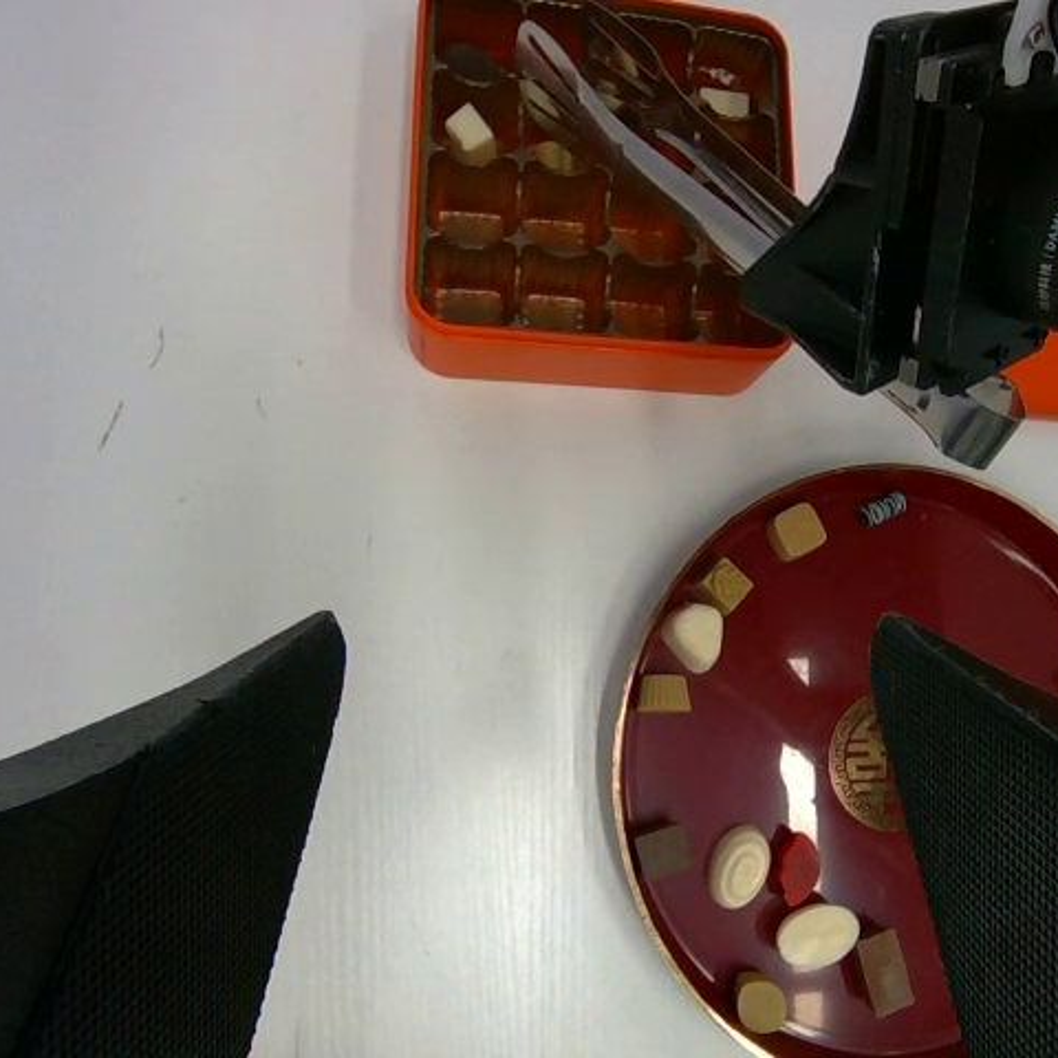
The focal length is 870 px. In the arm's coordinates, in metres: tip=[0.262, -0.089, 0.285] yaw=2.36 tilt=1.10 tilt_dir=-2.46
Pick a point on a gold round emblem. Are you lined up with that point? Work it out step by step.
Gold round emblem: pixel (860, 776)
Spot straight below the gripper: (494, 691)
Offset right in the picture ≈ 0.184 m
Offset up in the picture ≈ -0.042 m
Picture right, in the arm's axes = (cos(yaw), sin(yaw)) = (cos(2.36), sin(2.36)) = (-0.710, 0.704)
Picture up, in the arm's axes = (-sin(yaw), cos(yaw)) = (-0.704, -0.710)
Move = offset right × picture right + offset up × picture up = 0.184 × (-0.710, 0.704) + (-0.042) × (-0.704, -0.710) = (-0.101, 0.159) m
Goal = tip + move = (0.262, -0.089) + (-0.101, 0.159) = (0.161, 0.070) m
Distance to move = √((-0.101)² + 0.159²) = 0.188 m
Lined up (within 0.02 m)? 0.188 ≥ 0.02, so no
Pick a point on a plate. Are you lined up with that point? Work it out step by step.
Plate: pixel (772, 750)
Spot straight below the gripper: (494, 691)
Offset right in the picture ≈ 0.136 m
Offset up in the picture ≈ -0.028 m
Picture right, in the arm's axes = (cos(yaw), sin(yaw)) = (cos(2.36), sin(2.36)) = (-0.710, 0.704)
Picture up, in the arm's axes = (-sin(yaw), cos(yaw)) = (-0.704, -0.710)
Move = offset right × picture right + offset up × picture up = 0.136 × (-0.710, 0.704) + (-0.028) × (-0.704, -0.710) = (-0.077, 0.116) m
Goal = tip + move = (0.262, -0.089) + (-0.077, 0.116) = (0.185, 0.027) m
Distance to move = √((-0.077)² + 0.116²) = 0.139 m
Lined up (within 0.02 m)? 0.139 ≥ 0.02, so no
